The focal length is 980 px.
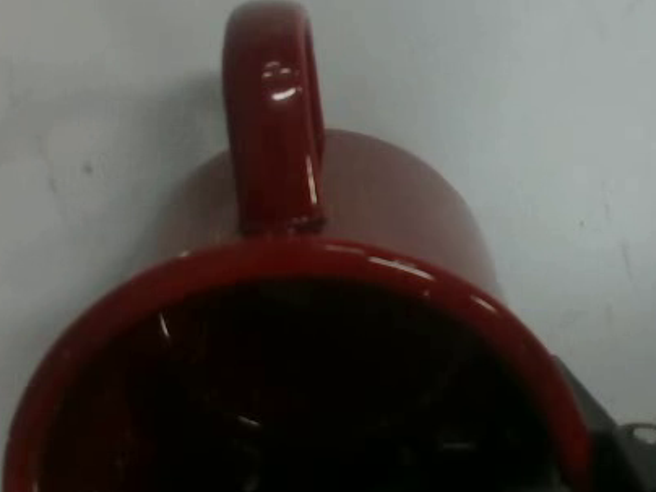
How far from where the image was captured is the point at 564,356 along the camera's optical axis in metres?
0.259

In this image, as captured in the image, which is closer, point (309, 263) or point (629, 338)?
point (309, 263)

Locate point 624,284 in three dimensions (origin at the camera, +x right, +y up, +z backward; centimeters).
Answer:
(7.7, -1.0, -25.2)

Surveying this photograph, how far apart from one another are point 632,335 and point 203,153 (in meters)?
0.121

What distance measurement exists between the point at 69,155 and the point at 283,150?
11.6 centimetres

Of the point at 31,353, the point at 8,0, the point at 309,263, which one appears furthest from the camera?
the point at 31,353

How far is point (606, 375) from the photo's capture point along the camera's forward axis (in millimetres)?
261

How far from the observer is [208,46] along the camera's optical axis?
230 mm

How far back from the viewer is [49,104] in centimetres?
23.4

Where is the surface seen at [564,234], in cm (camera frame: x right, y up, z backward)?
(6.0, 0.3, -24.7)

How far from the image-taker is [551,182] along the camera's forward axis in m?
0.242

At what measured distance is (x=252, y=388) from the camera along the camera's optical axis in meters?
0.204

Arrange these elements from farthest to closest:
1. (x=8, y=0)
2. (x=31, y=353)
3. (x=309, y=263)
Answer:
1. (x=31, y=353)
2. (x=8, y=0)
3. (x=309, y=263)

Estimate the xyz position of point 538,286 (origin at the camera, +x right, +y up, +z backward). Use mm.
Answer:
(54, -11, -252)

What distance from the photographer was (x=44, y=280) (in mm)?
249

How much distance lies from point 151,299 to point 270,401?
0.257ft

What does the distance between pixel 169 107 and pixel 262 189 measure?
10.6cm

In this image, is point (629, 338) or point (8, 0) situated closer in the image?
point (8, 0)

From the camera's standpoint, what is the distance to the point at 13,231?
24.4cm

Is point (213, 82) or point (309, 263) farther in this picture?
point (213, 82)

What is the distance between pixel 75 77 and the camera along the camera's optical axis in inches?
9.13
